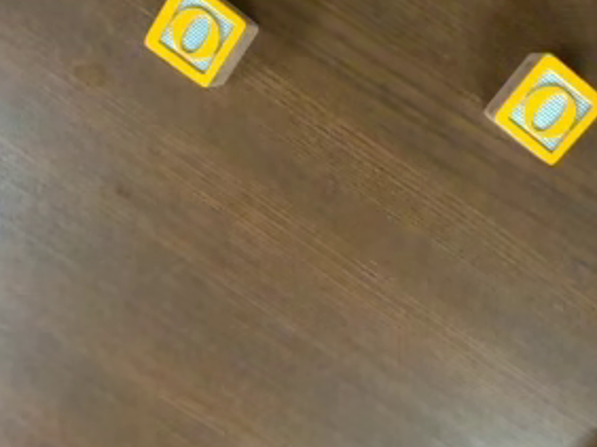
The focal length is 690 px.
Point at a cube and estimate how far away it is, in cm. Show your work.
Pixel: (200, 34)
Edges: (160, 8), (238, 60)
Size in the image = √((238 - 160)² + (60 - 8)²) = 94 px
Actual size ≈ 3.5 cm
Depth = focal length · actual size / size in the image = 690 · 3.5 / 94 = 25.7 cm
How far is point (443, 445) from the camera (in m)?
0.341
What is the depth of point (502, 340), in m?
0.319
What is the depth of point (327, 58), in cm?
29.0
